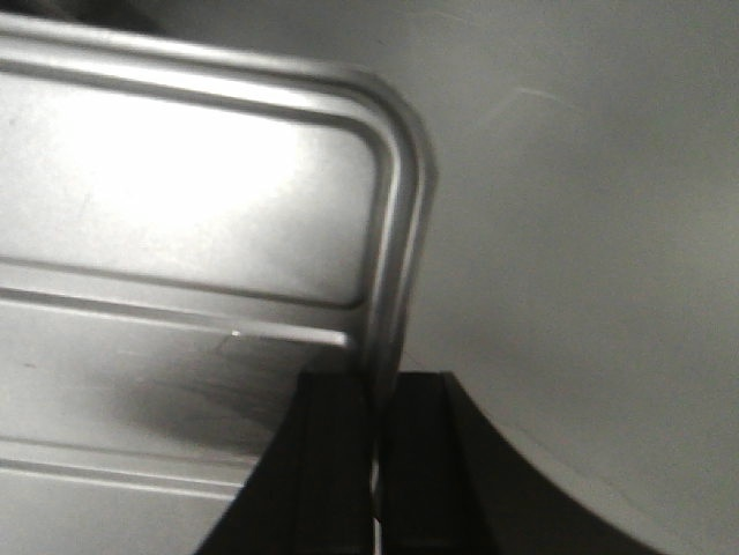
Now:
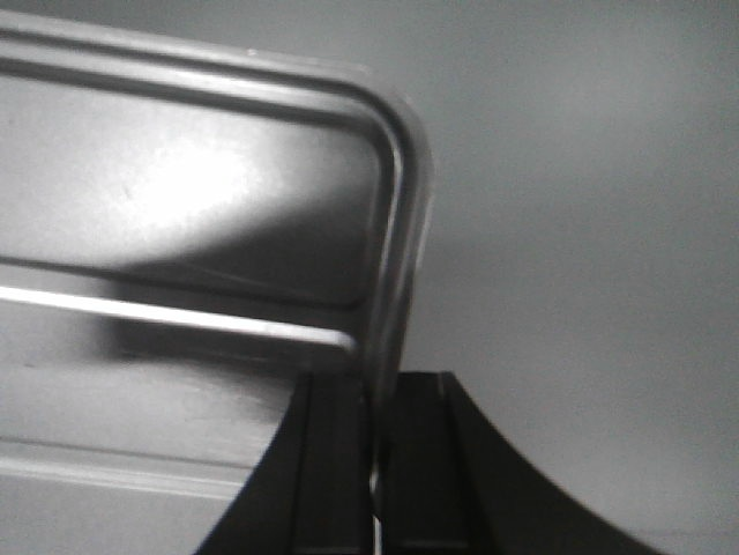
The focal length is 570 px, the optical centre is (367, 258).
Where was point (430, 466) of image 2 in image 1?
[429, 463]
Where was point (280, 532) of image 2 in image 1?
on the gripper
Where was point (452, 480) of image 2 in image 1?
[450, 477]
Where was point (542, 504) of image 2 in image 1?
on the gripper
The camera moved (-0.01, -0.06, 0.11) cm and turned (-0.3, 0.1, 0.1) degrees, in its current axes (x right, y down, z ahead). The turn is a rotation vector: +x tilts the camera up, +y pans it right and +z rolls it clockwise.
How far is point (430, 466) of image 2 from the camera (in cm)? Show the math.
In image 1: (429, 463)
Lens distortion: small
Without the rotation = (429, 463) rotated by (0.3, -0.1, -0.1) degrees = (428, 459)
Parallax in y = 459 − 466 = -7 px, too small to triangulate
Depth by eye ≈ 8.8 cm
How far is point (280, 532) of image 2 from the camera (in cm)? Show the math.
In image 1: it moves with the camera, so can't triangulate
Depth by eye ≈ 7.0 cm
